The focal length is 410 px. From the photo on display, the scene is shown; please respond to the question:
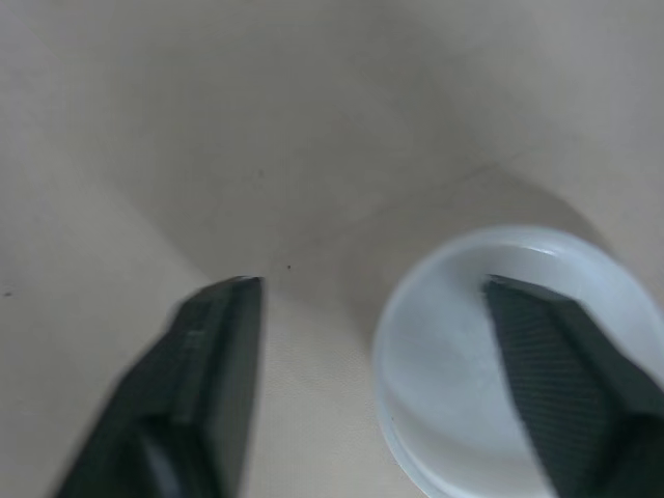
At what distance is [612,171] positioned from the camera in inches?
4.72

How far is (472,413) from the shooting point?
0.106 metres

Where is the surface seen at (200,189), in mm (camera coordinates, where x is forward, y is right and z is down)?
(115, -38, -17)

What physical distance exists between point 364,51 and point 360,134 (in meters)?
0.026

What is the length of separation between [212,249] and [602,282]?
10.7cm

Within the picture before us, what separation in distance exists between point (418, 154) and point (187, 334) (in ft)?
0.272

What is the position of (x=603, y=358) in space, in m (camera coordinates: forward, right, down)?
(0.065, 0.044, 0.018)

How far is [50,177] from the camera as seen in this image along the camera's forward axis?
0.114 meters

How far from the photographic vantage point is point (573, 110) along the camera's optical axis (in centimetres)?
12.1

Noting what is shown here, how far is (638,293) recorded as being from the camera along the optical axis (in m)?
0.107

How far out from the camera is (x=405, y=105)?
4.74 inches

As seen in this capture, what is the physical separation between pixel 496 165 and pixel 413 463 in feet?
0.282

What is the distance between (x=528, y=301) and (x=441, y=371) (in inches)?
1.38

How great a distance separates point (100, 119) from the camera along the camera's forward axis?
0.116 m

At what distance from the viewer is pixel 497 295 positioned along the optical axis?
96mm

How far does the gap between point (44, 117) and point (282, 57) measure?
0.235ft

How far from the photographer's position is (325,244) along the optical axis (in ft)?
0.377

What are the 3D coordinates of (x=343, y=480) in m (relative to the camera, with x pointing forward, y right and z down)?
(0.106, 0.003, 0.061)
